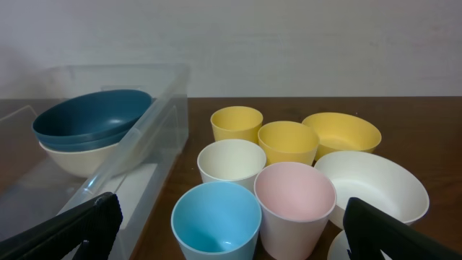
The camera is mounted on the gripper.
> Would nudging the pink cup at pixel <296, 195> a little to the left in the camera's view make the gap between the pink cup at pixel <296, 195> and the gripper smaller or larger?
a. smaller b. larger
a
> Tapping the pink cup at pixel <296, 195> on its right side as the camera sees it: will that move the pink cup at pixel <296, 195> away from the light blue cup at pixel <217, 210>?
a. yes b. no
b
